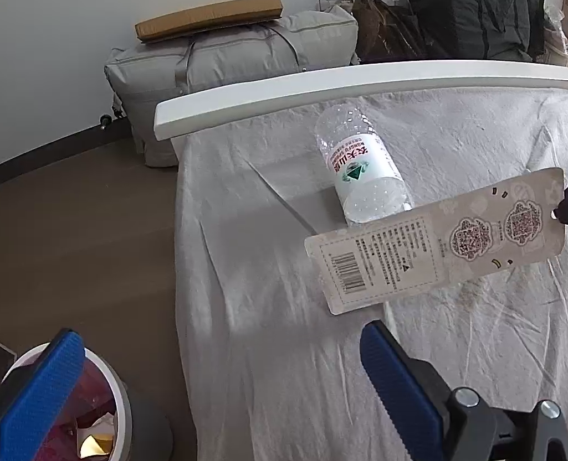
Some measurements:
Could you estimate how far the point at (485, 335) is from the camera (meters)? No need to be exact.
0.25
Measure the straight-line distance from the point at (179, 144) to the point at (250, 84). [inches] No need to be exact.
5
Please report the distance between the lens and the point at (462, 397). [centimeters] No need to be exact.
7
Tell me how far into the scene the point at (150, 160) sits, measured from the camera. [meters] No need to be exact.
1.04
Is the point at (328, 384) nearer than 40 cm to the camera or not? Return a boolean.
True
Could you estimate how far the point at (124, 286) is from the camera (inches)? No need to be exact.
32
